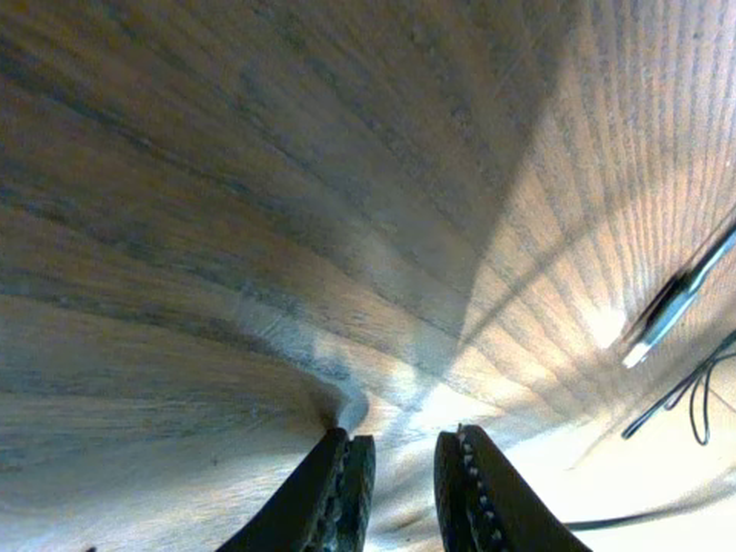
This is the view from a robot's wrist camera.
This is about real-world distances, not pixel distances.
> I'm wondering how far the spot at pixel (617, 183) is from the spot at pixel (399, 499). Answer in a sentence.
The distance of the spot at pixel (399, 499) from the spot at pixel (617, 183) is about 114 mm.
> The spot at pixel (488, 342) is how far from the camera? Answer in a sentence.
The estimated depth of the spot at pixel (488, 342) from the camera is 107 mm.
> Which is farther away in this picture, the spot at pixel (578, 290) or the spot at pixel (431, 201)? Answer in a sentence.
Comparing the spot at pixel (578, 290) with the spot at pixel (431, 201), the object at greater depth is the spot at pixel (578, 290).
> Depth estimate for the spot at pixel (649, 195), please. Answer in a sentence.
The spot at pixel (649, 195) is at a depth of 105 mm.
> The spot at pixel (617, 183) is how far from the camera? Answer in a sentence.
Judging by eye, the spot at pixel (617, 183) is 91 mm from the camera.
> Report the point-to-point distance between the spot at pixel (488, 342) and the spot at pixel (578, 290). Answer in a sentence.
distance from the spot at pixel (488, 342) to the spot at pixel (578, 290) is roughly 31 mm
